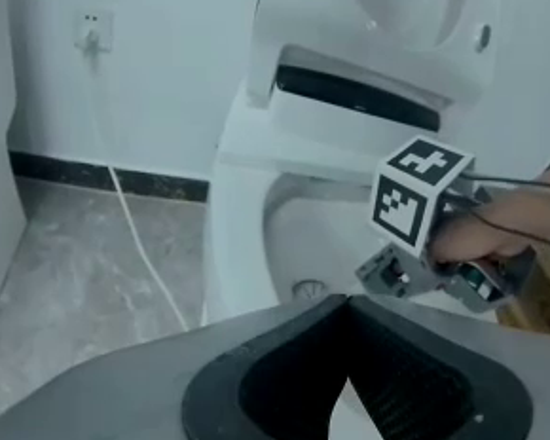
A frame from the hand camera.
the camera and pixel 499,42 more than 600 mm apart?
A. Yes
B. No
B
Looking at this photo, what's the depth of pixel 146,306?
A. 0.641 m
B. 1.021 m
A
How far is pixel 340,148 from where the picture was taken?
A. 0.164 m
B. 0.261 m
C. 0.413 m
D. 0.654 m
C
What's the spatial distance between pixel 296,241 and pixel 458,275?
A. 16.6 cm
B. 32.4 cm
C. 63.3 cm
B
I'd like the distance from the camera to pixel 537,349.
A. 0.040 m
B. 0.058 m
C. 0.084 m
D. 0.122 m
B
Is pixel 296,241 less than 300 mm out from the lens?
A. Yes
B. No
B
